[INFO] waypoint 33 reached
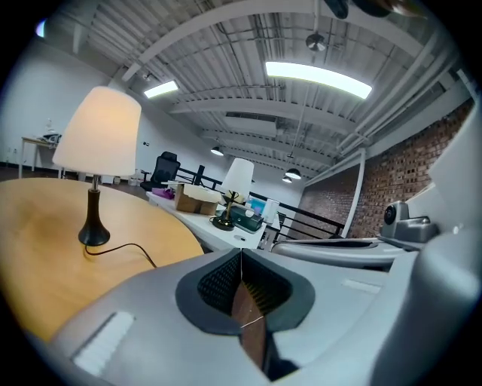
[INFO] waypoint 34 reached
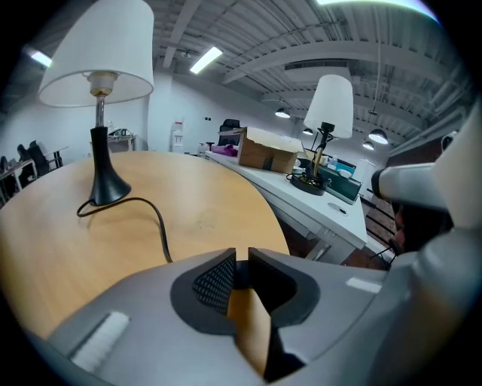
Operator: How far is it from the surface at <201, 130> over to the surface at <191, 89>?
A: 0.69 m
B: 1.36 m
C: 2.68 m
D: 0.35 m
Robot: B
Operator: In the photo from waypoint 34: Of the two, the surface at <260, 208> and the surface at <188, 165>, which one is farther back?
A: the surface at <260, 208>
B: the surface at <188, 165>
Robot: B
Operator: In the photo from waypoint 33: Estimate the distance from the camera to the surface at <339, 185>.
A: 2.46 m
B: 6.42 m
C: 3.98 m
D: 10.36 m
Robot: A
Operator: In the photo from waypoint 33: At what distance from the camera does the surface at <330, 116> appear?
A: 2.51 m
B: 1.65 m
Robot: B
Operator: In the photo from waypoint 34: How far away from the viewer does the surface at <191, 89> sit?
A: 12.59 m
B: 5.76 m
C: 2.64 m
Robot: C
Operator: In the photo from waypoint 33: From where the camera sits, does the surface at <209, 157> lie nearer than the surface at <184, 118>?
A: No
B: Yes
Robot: A
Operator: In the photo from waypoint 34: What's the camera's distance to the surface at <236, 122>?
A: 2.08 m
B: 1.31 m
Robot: A
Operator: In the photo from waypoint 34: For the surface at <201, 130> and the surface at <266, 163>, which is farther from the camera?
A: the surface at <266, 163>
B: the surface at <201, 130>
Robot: B
